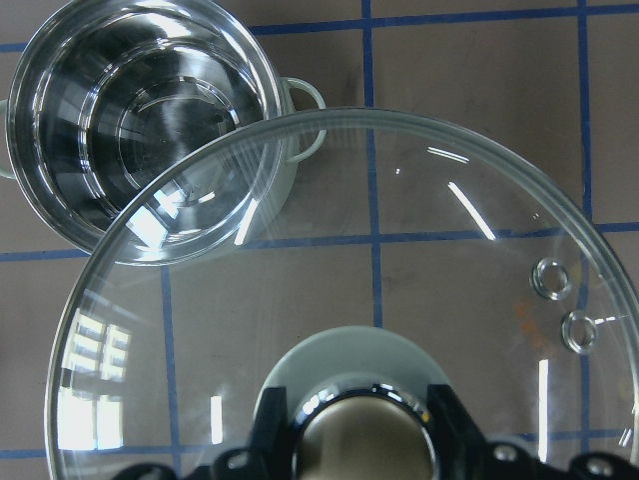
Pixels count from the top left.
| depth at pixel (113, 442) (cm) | 21.8 |
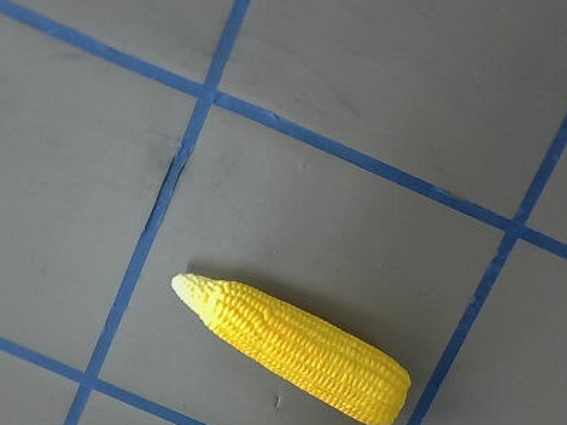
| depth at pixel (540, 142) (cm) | 46.0 |
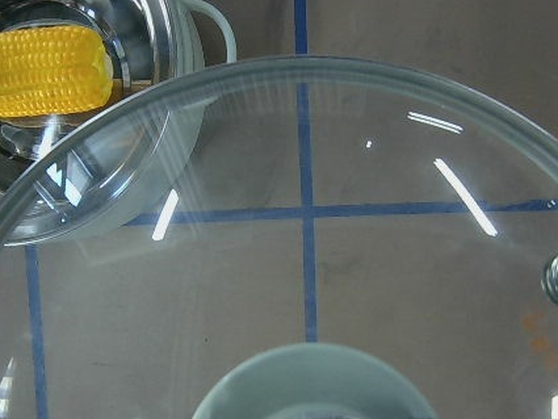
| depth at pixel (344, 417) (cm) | 14.1 |
